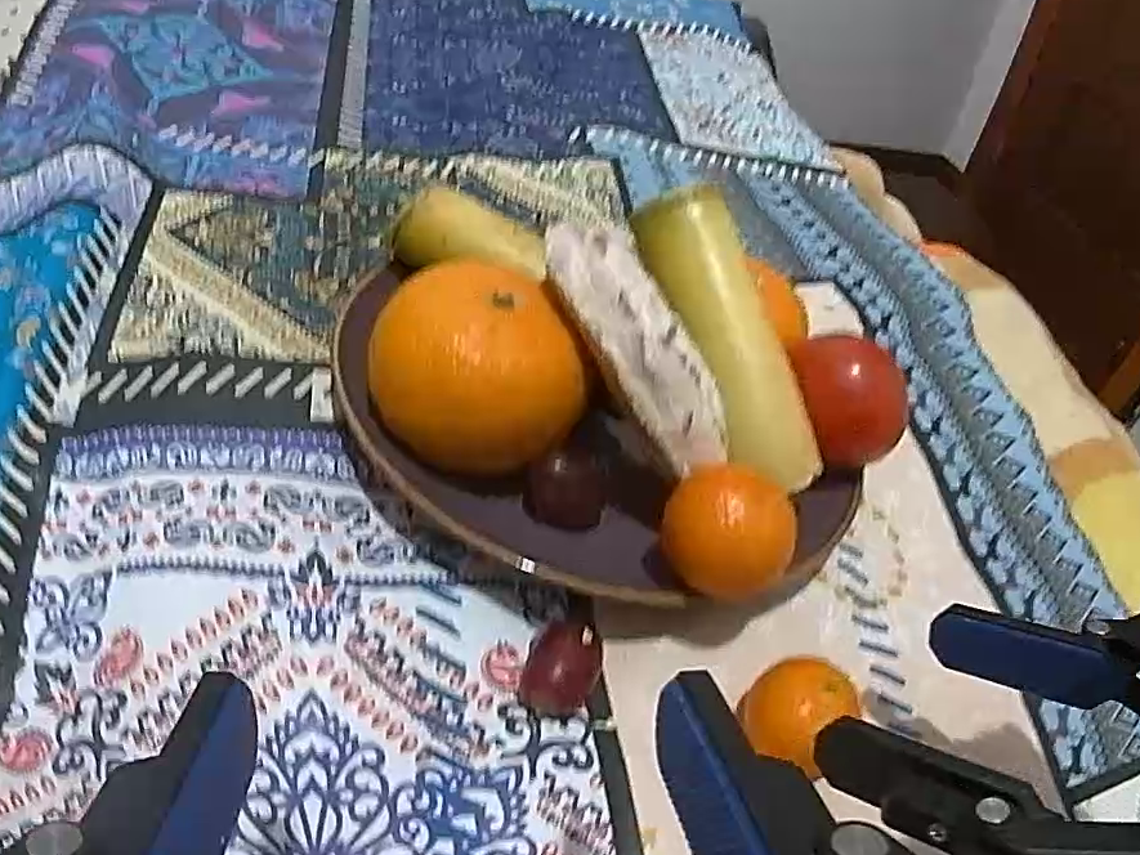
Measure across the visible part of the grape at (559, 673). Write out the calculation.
True span ≈ 2.8 cm
Endpoints: (542, 714), (582, 621)
Span in the image = √((582 - 542)² + (714 - 621)²) = 101 px
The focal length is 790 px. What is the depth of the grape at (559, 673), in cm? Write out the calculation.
Depth = focal length × true span / span in the image = 790 × 2.8 / 101 = 21.9 cm
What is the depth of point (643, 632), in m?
0.23
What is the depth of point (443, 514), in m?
0.22
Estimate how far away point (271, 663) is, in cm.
20.6
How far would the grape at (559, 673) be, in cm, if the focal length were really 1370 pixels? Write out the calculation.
Depth = focal length × true span / span in the image = 1370 × 2.8 / 101 = 38.0 cm
